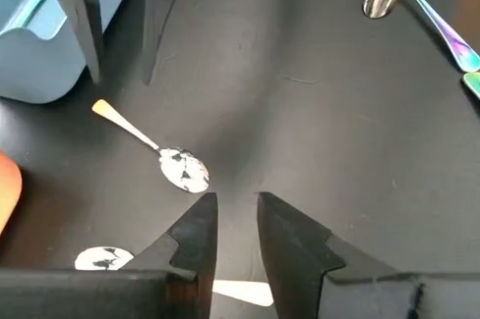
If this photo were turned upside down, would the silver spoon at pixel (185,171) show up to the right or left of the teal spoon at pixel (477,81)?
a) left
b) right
b)
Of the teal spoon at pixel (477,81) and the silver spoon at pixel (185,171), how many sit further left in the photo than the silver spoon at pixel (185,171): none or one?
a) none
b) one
a)
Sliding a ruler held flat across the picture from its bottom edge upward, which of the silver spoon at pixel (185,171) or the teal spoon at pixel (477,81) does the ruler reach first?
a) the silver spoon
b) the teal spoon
a)
